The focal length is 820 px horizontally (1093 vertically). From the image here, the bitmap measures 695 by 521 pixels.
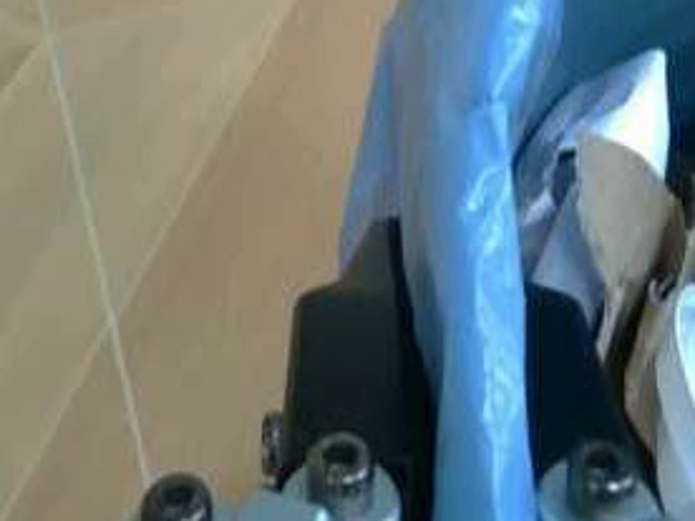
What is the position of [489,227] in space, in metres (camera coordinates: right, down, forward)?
(0.018, -0.003, 0.102)

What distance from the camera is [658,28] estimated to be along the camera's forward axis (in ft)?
0.59

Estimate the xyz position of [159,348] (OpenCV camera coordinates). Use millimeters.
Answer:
(-114, 40, 497)

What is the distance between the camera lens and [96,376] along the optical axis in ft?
1.59

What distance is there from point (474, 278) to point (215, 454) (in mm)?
389

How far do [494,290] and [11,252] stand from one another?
47.3cm

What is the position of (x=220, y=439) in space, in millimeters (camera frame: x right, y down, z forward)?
(-74, 78, 474)

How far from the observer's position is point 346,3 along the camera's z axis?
2.138 ft

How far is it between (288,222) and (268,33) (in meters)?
0.14

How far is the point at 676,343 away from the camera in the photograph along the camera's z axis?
157 millimetres

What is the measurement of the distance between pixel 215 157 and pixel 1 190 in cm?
14.0

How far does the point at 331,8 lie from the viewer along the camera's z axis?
2.125 feet

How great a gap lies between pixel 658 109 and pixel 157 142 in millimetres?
450

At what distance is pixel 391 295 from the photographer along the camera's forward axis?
12.0cm

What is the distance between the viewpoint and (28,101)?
571 mm

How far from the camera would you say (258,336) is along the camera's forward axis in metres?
0.51

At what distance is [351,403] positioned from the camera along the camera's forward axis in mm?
106
